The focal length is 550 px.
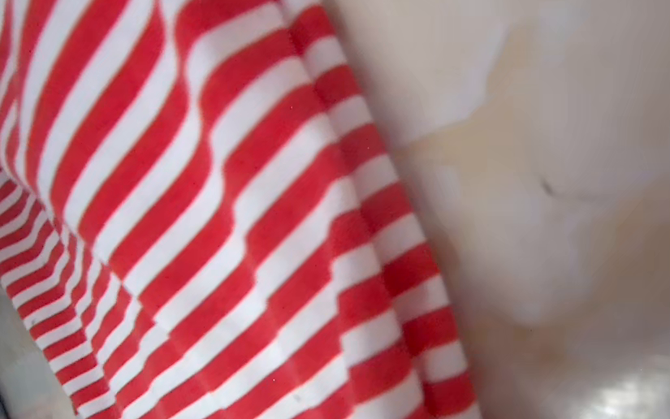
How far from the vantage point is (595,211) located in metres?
0.061

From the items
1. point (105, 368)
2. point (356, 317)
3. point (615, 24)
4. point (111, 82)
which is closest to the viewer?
point (615, 24)

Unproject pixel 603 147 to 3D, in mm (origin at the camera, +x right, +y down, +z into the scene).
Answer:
(31, -7, 59)

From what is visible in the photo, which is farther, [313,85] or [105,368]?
[105,368]

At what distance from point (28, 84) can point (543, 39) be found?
0.117 meters

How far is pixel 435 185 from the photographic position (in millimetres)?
80

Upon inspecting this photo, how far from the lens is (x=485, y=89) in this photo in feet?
0.226

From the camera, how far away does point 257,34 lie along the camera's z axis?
0.267 ft

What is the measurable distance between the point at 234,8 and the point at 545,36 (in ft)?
0.142

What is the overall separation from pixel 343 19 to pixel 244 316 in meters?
0.057

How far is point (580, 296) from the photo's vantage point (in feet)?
0.214

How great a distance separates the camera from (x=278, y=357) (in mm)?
108

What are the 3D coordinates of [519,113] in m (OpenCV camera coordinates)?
(0.023, -0.011, 0.066)

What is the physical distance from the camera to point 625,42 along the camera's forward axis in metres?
0.054

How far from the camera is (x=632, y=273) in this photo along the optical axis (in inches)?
2.34

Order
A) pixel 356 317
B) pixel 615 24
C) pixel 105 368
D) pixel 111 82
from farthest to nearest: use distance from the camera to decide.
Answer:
1. pixel 105 368
2. pixel 111 82
3. pixel 356 317
4. pixel 615 24

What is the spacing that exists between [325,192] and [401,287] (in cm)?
1.7

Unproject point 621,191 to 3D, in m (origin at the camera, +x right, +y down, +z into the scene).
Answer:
(0.033, -0.002, 0.058)

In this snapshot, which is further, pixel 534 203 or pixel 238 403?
pixel 238 403

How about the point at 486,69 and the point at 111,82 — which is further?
the point at 111,82

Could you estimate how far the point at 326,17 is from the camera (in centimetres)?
8.4

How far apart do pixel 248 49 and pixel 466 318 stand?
0.159 feet

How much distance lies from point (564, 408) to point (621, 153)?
1.37 inches
